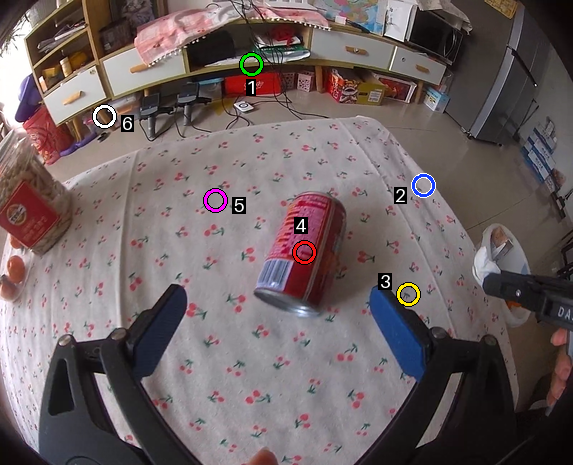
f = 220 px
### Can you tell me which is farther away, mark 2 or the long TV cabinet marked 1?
long TV cabinet marked 1

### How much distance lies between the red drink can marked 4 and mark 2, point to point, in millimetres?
231

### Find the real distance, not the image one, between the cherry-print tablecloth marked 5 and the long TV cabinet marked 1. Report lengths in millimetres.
868

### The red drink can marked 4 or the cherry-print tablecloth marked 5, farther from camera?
cherry-print tablecloth

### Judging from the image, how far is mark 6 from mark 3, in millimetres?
1288

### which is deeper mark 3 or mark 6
mark 6

